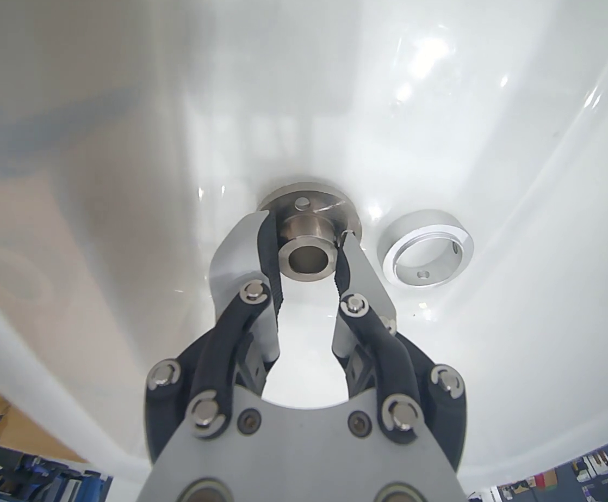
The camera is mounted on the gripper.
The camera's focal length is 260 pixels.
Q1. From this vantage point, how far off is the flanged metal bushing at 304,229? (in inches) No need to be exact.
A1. 5 in

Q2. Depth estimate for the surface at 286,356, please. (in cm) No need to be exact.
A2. 23 cm

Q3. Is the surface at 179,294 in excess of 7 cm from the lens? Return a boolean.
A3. true

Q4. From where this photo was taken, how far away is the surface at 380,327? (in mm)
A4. 84 mm

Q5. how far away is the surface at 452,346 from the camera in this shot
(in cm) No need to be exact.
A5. 22 cm

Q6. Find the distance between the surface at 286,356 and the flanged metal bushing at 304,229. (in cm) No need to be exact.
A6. 15 cm

